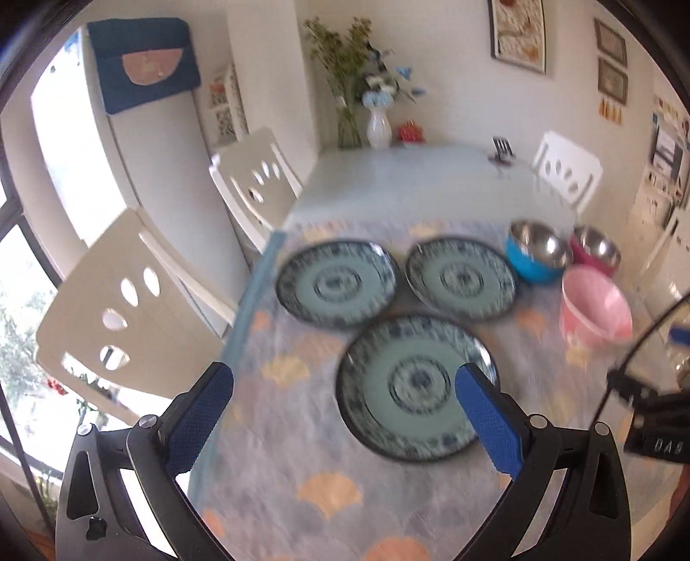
range to the spot at 416,242: 431mm
dist the spot at 416,242 to the spot at 276,116: 696mm
the spot at 404,363 compared to the spot at 374,158, nearer: the spot at 404,363
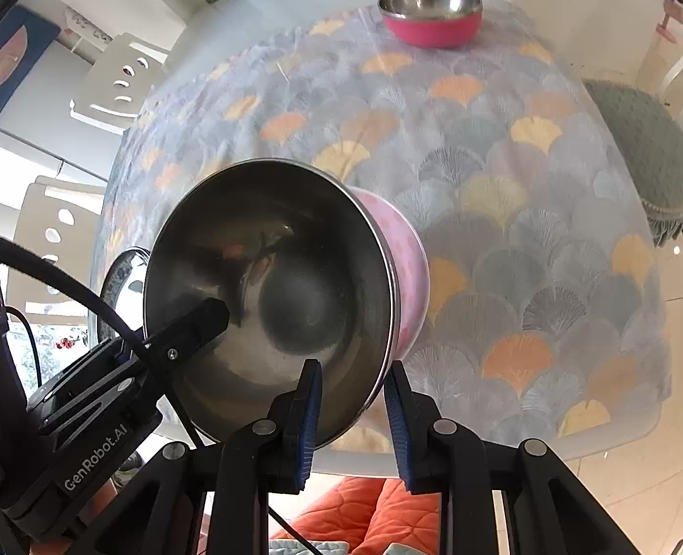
range to the spot at 434,211: 233mm
dist the spot at 262,227 to the spot at 426,348: 147mm
the spot at 157,390 compared to the spot at 288,349, nearer: the spot at 157,390
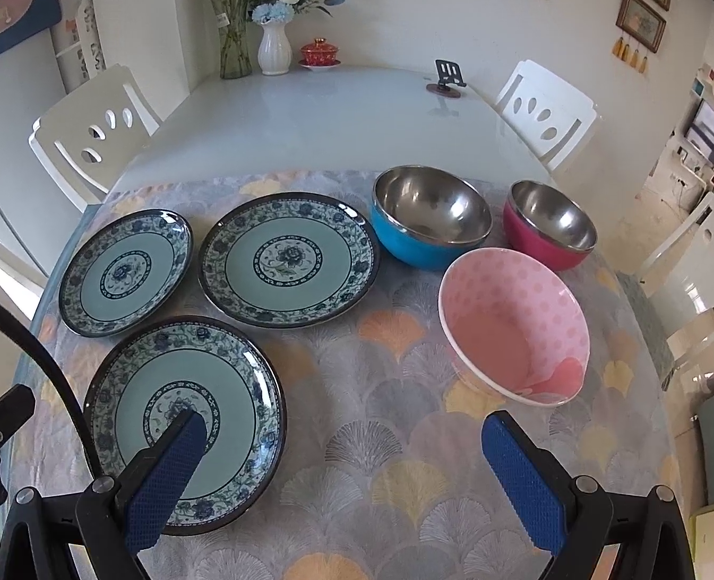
range to the spot at 364,144: 483mm
dist the spot at 177,343 to the spot at 399,555: 242mm
the spot at 558,471 compared to the spot at 399,555, nearer: the spot at 558,471
